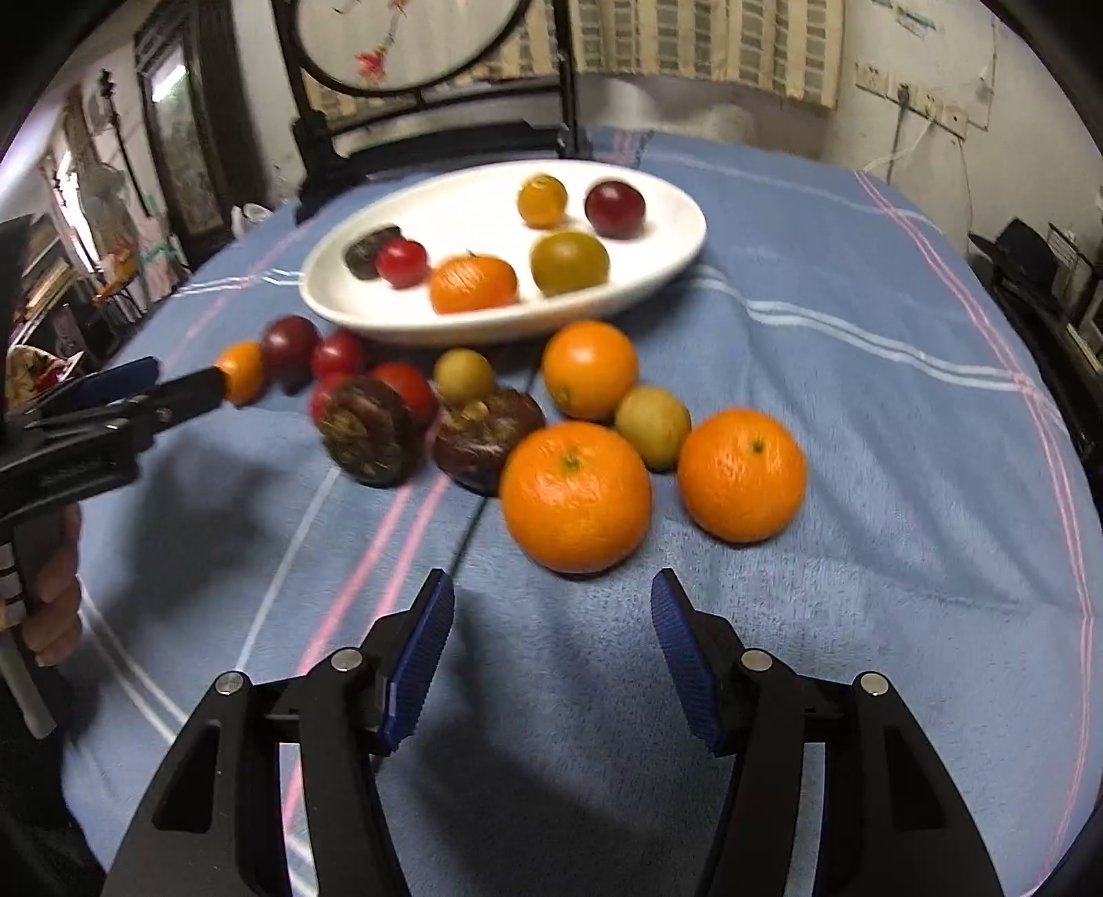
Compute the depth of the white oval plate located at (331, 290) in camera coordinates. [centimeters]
22.3 centimeters
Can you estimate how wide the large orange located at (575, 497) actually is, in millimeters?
43 millimeters
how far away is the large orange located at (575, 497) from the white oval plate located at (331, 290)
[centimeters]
21.7 centimeters
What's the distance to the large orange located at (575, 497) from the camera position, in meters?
0.112 meters
